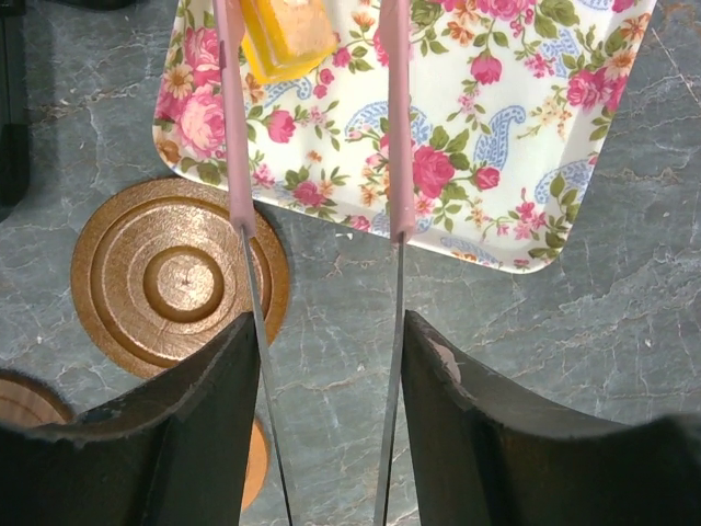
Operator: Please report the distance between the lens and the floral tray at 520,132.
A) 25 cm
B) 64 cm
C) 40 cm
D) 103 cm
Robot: A)
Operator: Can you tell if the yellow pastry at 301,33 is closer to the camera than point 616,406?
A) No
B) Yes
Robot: B)
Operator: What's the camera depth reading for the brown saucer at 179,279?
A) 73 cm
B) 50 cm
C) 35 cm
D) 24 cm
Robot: D)
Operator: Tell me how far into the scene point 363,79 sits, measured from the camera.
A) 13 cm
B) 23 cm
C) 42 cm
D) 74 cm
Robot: B)
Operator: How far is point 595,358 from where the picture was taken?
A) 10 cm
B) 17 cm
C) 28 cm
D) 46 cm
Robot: C)
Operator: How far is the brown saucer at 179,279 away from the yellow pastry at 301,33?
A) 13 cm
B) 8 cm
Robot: A)
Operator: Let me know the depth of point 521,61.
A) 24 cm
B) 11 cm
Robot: A)
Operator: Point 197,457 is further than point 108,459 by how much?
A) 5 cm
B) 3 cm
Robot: B)
